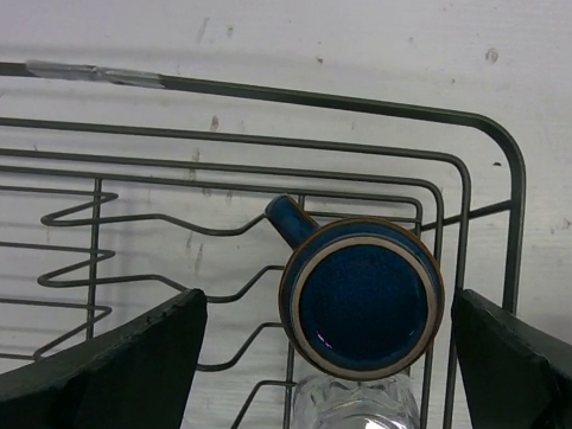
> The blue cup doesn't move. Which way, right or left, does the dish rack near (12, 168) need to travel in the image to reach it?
right
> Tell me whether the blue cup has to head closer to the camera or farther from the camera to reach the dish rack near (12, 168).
farther
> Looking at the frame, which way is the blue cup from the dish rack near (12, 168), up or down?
down
